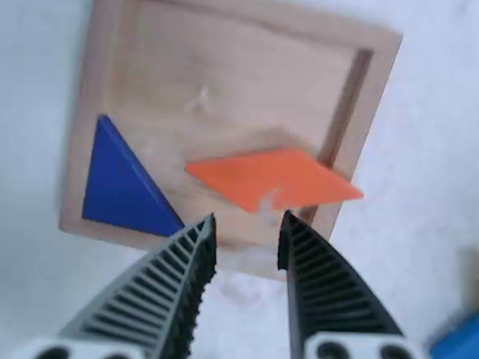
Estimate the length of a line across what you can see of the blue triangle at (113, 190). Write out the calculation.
True span ~ 3.5 cm
Endpoints: (82, 213), (144, 169)
Apparent span = sqrt((144 - 82)**2 + (213 - 169)**2) = 76 px
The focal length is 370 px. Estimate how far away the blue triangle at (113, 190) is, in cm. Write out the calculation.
Distance from the camera = focal length * true span / apparent span = 370 * 3.5 / 76 = 17.0 cm
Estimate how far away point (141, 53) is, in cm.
15.6
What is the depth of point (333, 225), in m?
0.17
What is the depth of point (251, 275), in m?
0.18
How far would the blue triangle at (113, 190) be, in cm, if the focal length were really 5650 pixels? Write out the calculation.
Distance from the camera = focal length * true span / apparent span = 5650 * 3.5 / 76 = 260.2 cm
